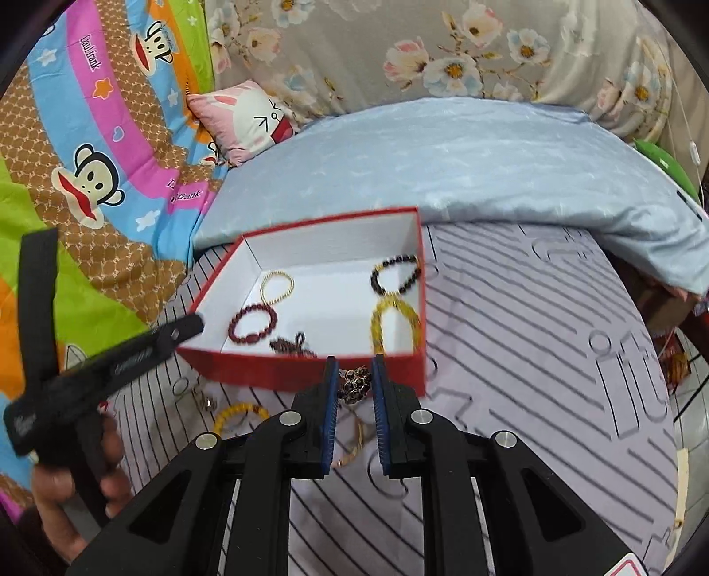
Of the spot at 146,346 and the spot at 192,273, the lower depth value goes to the spot at 146,346.
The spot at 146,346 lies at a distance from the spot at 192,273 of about 38.1 cm.
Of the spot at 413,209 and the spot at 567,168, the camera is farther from the spot at 567,168.
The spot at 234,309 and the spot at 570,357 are 36.4 cm apart.
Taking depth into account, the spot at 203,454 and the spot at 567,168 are 60.6 cm apart.
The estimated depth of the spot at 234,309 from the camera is 31.7 cm.
